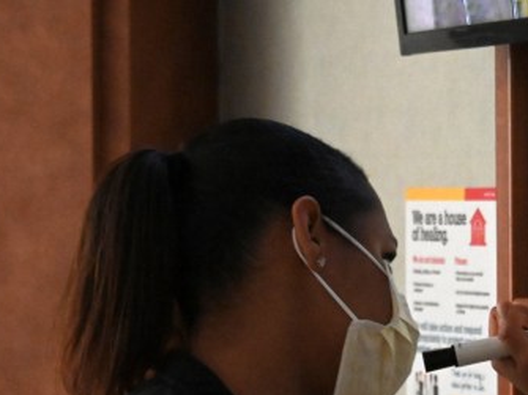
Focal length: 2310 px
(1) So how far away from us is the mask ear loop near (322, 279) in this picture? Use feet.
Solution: 5.7
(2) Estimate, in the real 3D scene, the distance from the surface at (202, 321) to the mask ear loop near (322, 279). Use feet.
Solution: 0.3
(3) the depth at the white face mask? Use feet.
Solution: 5.8
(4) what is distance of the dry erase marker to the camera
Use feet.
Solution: 6.1
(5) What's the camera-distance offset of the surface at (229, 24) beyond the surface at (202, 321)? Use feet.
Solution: 1.9
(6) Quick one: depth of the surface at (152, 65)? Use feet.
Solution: 7.3
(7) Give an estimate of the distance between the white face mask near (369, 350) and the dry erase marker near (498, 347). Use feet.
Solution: 0.4
